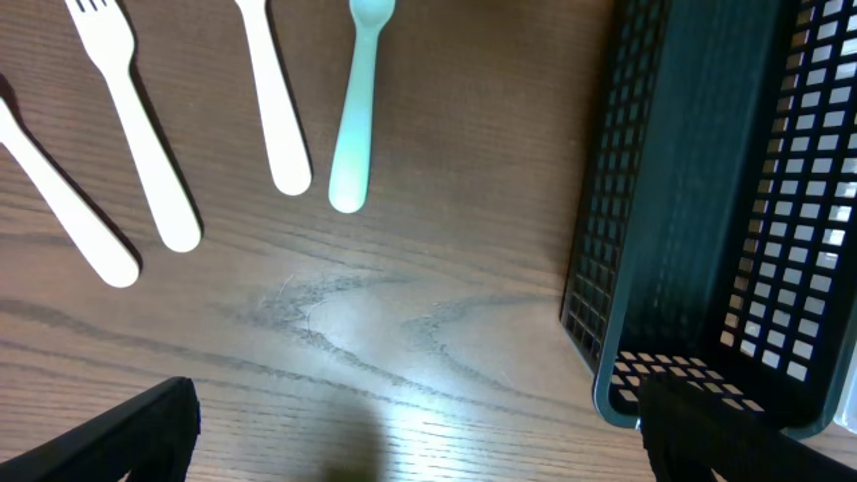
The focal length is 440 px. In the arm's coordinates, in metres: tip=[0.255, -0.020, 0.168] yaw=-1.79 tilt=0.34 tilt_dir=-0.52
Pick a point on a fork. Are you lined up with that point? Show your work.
Fork: at (99, 19)
Where the gripper would land: (401, 257)
Offset right in the picture ≈ -0.165 m
Offset up in the picture ≈ 0.133 m
Picture right, in the arm's axes = (cos(yaw), sin(yaw)) = (cos(-1.79), sin(-1.79)) = (-0.217, -0.976)
Picture up, in the arm's axes = (-sin(yaw), cos(yaw)) = (0.976, -0.217)
Move = offset right · picture right + offset up · picture up = -0.165 · (-0.217, -0.976) + 0.133 · (0.976, -0.217) = (0.166, 0.132) m
Goal = tip + move = (0.255, -0.020) + (0.166, 0.132) = (0.421, 0.112) m
Distance to move = √(0.166² + 0.132²) = 0.212 m
Lined up (within 0.02 m)? 0.212 ≥ 0.02, so no
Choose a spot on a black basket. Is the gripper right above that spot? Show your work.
Black basket: at (710, 292)
Where the gripper would land: (401, 257)
Offset right in the picture ≈ 0.207 m
Offset up in the picture ≈ -0.025 m
Picture right, in the arm's axes = (cos(yaw), sin(yaw)) = (cos(-1.79), sin(-1.79)) = (-0.217, -0.976)
Picture up, in the arm's axes = (-sin(yaw), cos(yaw)) = (0.976, -0.217)
Move = offset right · picture right + offset up · picture up = 0.207 · (-0.217, -0.976) + (-0.025) · (0.976, -0.217) = (-0.069, -0.197) m
Goal = tip + move = (0.255, -0.020) + (-0.069, -0.197) = (0.186, -0.217) m
Distance to move = √((-0.069)² + (-0.197)²) = 0.209 m
Lined up (within 0.02 m)? 0.209 ≥ 0.02, so no
